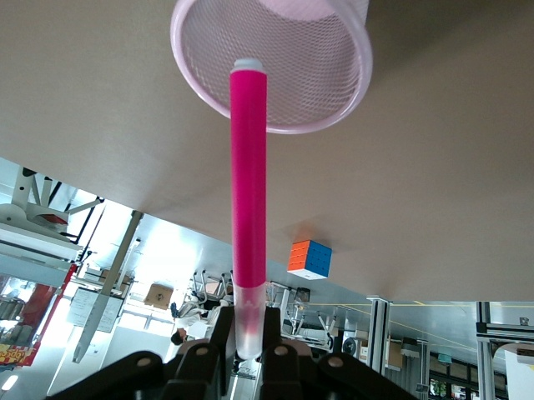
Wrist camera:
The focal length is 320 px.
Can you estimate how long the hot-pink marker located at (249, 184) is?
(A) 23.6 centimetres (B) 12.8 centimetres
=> B
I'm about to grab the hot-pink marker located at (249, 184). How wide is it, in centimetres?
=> 1.4 centimetres
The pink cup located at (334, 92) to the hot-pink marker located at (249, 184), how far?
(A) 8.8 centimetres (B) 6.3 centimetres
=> A
